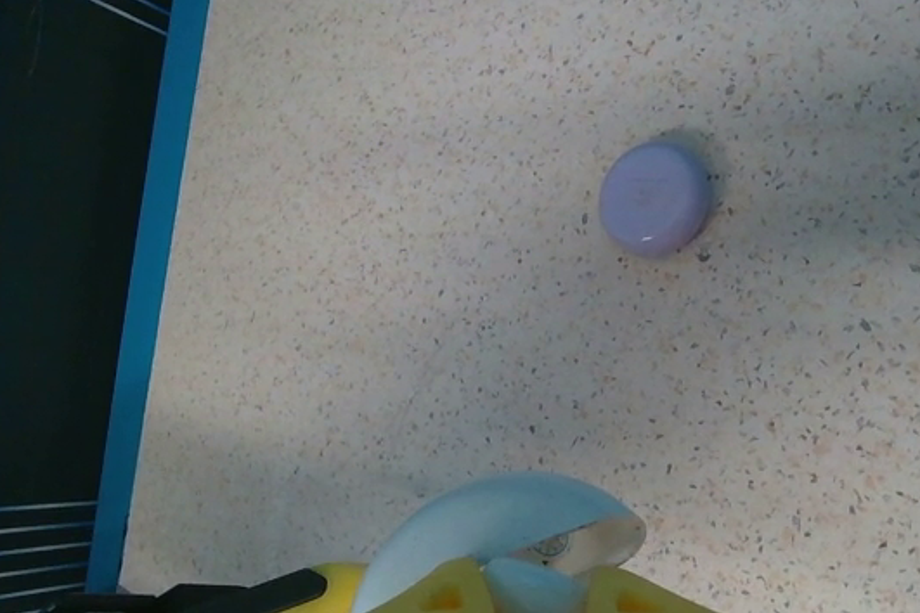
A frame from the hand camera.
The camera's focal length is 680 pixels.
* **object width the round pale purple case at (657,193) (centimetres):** 4.8
